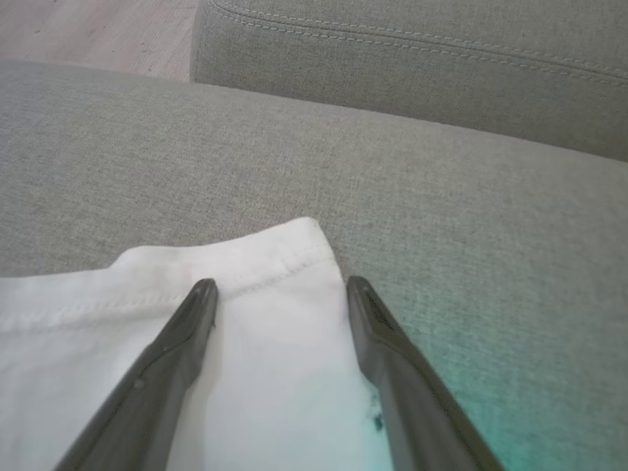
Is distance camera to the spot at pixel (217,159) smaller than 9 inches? Yes
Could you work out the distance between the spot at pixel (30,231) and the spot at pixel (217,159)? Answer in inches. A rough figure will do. 3 inches
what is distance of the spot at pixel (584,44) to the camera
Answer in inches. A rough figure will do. 9 inches
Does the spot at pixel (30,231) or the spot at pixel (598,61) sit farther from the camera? The spot at pixel (598,61)
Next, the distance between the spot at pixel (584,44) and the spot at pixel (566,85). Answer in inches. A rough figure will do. 1 inch
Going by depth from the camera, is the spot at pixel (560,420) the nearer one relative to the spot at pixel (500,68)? Yes
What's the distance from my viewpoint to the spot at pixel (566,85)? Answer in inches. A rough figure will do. 9 inches
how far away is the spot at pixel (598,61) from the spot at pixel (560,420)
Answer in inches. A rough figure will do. 9 inches
